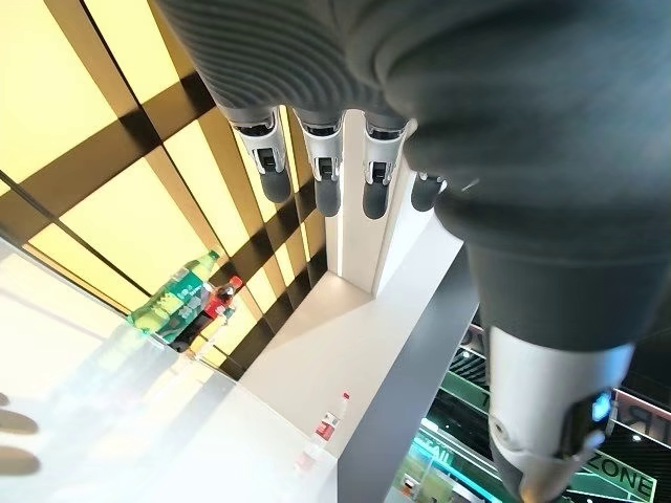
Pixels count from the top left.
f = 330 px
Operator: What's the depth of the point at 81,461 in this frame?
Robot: 22.4 cm
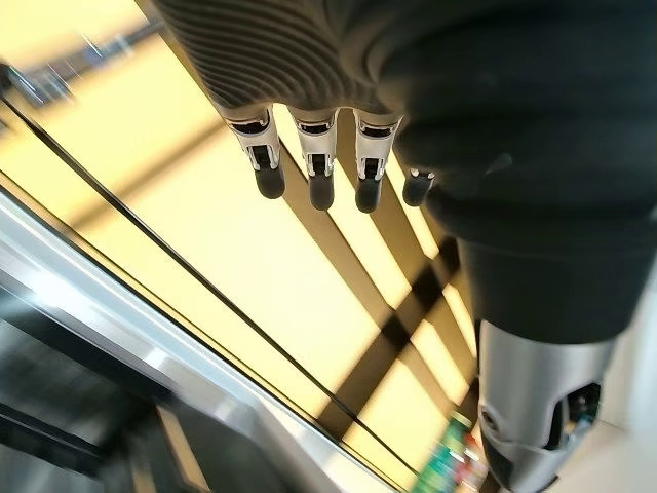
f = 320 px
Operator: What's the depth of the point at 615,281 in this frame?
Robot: 6.2 cm
